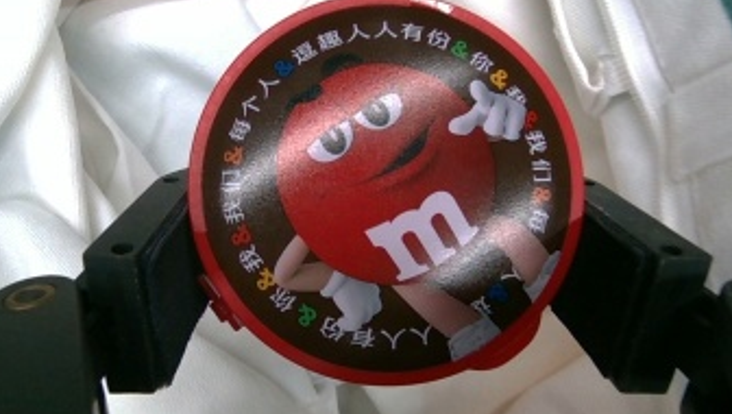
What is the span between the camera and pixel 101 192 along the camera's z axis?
15.7cm

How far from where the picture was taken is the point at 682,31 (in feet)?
0.407

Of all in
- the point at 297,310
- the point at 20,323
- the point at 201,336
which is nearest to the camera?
the point at 20,323

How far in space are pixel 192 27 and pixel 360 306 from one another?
15.5 centimetres

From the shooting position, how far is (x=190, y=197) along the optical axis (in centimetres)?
8.1

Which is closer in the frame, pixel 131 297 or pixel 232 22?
pixel 131 297

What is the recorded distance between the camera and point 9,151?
14.3cm

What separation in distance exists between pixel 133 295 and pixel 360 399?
4.74 inches

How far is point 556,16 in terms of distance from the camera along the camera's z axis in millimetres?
148

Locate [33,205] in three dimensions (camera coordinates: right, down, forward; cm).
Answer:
(-10.4, 0.0, 14.2)

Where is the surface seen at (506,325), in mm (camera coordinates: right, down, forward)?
(24, 20, 83)

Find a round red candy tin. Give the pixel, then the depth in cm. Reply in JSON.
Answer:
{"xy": [382, 188], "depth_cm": 8.3}

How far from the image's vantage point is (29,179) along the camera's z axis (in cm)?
14.5

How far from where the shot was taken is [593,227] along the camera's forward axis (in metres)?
0.086

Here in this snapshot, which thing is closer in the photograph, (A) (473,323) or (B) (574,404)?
(A) (473,323)

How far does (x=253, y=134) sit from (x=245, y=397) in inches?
3.22

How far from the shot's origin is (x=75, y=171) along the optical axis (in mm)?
147

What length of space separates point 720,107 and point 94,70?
0.682 ft
